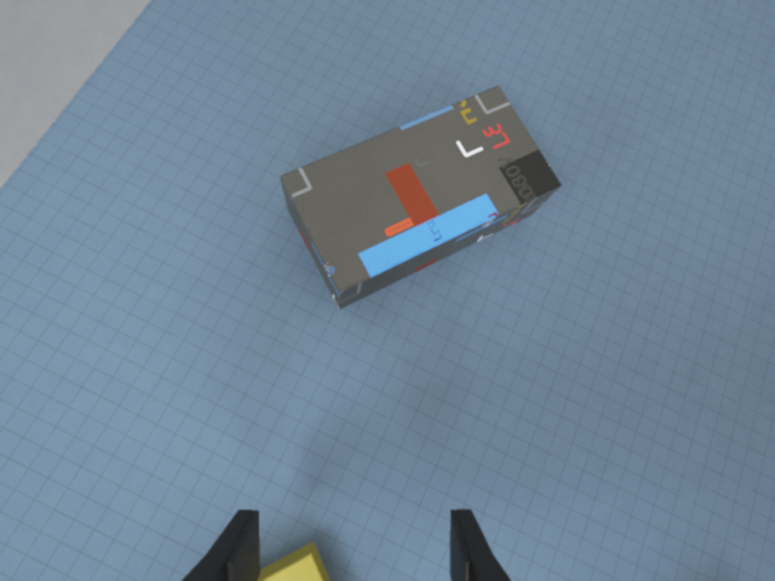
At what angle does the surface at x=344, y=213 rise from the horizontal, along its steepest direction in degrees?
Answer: 0°.
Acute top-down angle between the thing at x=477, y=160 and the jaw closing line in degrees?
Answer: 28°.
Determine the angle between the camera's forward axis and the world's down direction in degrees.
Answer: 15°.
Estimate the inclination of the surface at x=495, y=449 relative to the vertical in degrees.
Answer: 90°.
